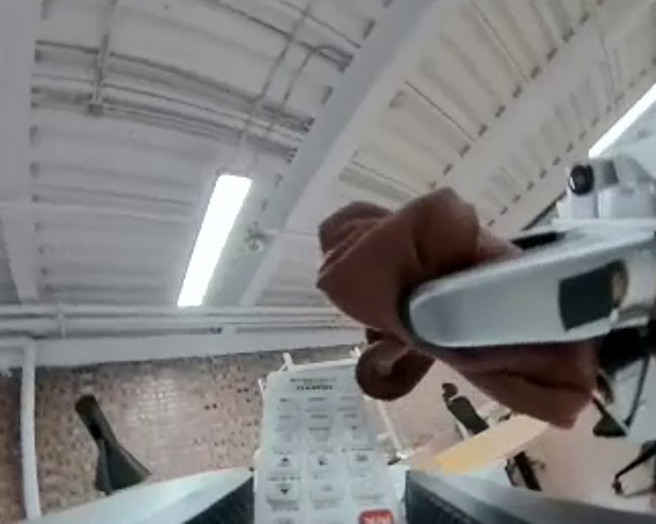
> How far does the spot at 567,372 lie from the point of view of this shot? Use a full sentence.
The spot at 567,372 lies at roughly 0.10 m from the camera.
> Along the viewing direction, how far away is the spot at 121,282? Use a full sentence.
In this image, the depth of the spot at 121,282 is roughly 2.49 m.
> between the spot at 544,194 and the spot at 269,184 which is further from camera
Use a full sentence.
Of the two, the spot at 544,194 and the spot at 269,184, the farther is the spot at 544,194.
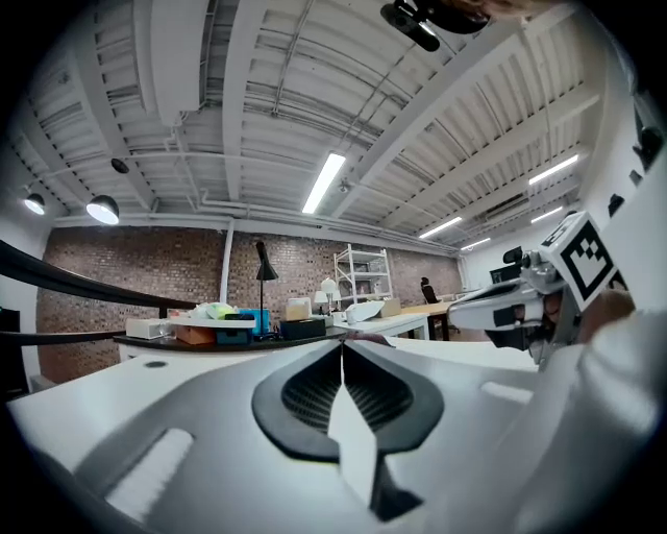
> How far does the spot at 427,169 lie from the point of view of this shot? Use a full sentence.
The spot at 427,169 lies at roughly 2.35 m from the camera.
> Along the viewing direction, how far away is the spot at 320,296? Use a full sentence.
In this image, the depth of the spot at 320,296 is roughly 2.23 m.
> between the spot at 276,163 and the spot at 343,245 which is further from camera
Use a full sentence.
Of the two, the spot at 276,163 and the spot at 343,245, the farther is the spot at 343,245.
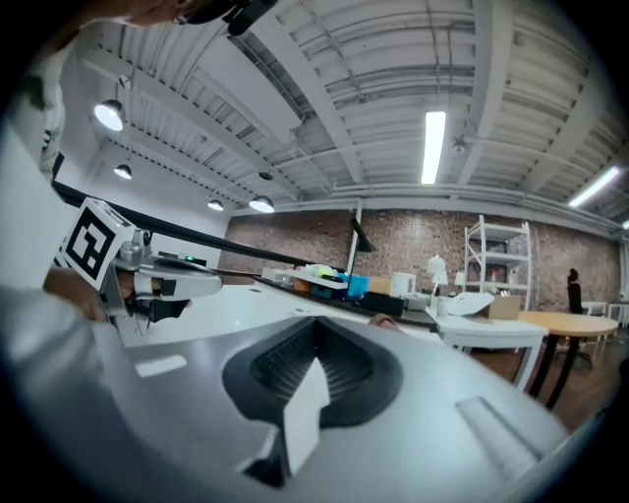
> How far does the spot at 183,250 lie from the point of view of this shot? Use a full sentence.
The spot at 183,250 lies at roughly 4.56 m from the camera.
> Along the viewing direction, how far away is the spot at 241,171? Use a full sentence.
In this image, the depth of the spot at 241,171 is roughly 3.56 m.
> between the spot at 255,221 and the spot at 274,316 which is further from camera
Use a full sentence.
Of the two, the spot at 255,221 and the spot at 274,316, the farther is the spot at 255,221.
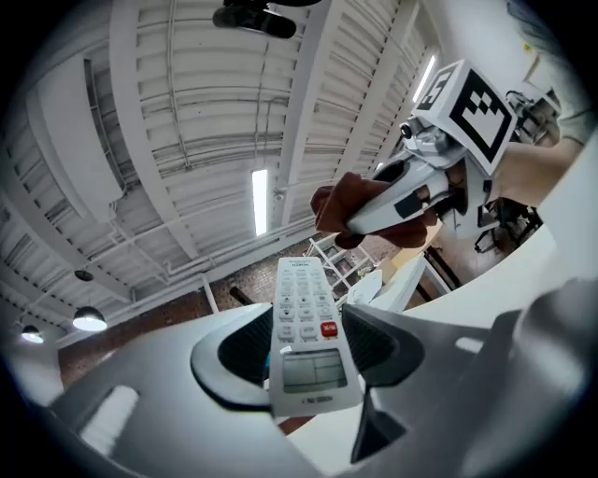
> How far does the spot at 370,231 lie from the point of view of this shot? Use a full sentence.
The spot at 370,231 lies at roughly 0.14 m from the camera.
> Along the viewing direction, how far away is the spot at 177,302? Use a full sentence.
In this image, the depth of the spot at 177,302 is roughly 2.04 m.
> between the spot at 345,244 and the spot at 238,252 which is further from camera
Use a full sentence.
Of the two, the spot at 345,244 and the spot at 238,252, the farther is the spot at 238,252.
